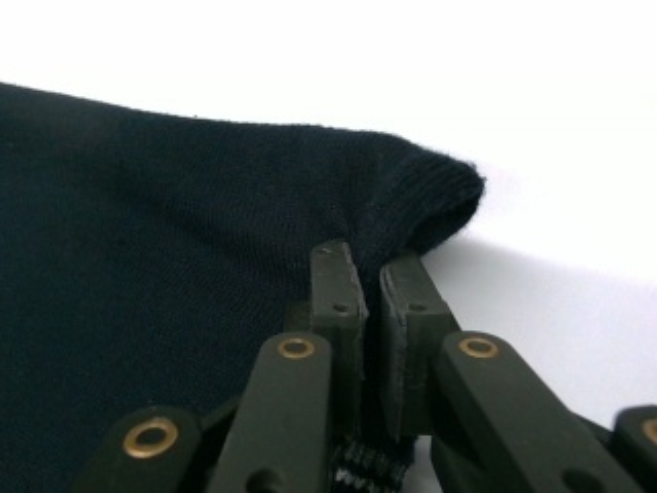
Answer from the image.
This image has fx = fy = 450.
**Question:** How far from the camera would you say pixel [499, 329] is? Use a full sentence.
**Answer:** Looking through the camera, pixel [499, 329] is about 13.8cm away.

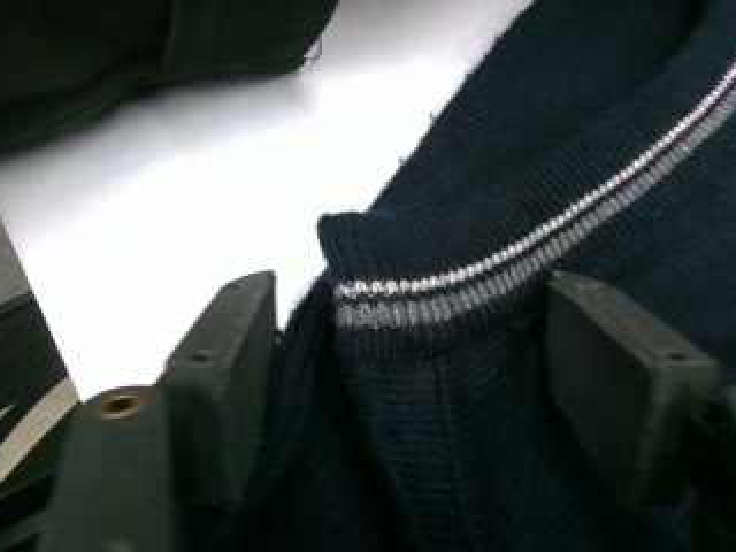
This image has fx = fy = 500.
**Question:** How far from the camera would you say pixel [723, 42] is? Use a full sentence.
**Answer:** Looking through the camera, pixel [723, 42] is about 13.4cm away.

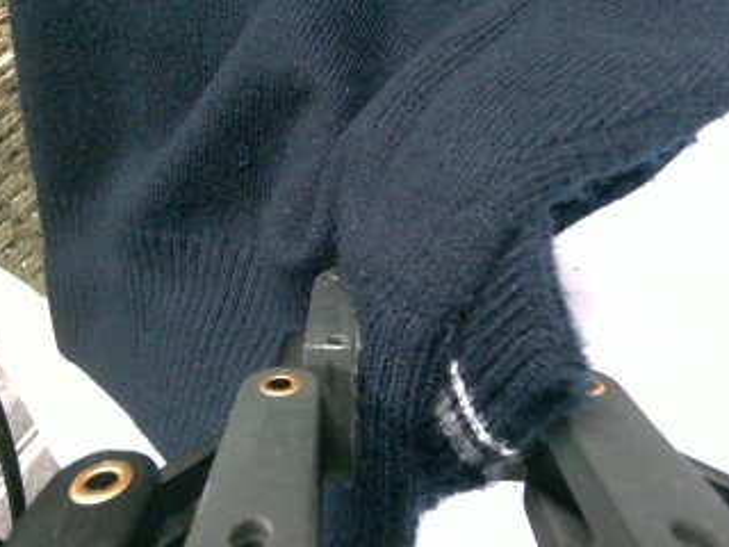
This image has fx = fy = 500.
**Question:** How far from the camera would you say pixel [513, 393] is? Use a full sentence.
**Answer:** Looking through the camera, pixel [513, 393] is about 7.0cm away.

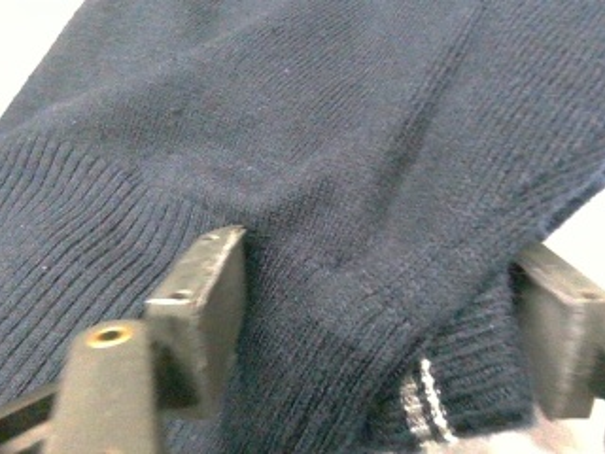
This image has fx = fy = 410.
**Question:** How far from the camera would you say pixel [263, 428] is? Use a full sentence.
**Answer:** Looking through the camera, pixel [263, 428] is about 8.2cm away.

